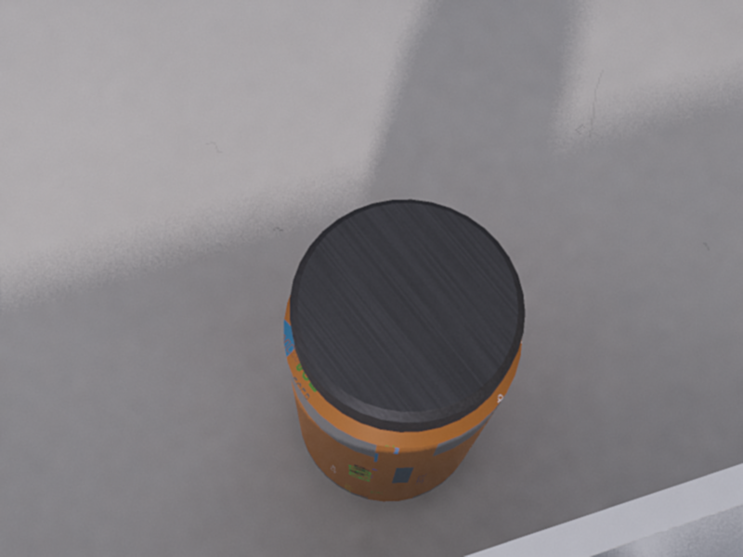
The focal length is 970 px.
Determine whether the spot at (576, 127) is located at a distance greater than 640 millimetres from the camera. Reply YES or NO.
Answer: NO
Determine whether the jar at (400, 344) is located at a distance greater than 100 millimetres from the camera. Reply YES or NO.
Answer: YES
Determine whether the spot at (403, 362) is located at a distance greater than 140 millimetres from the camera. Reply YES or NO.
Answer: YES
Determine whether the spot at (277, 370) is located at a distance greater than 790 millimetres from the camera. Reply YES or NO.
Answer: NO
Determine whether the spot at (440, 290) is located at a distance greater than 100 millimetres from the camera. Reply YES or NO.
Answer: YES
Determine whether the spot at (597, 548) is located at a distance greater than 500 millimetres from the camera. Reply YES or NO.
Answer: NO
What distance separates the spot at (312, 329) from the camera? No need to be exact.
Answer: 226 millimetres
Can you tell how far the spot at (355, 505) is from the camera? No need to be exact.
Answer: 331 millimetres
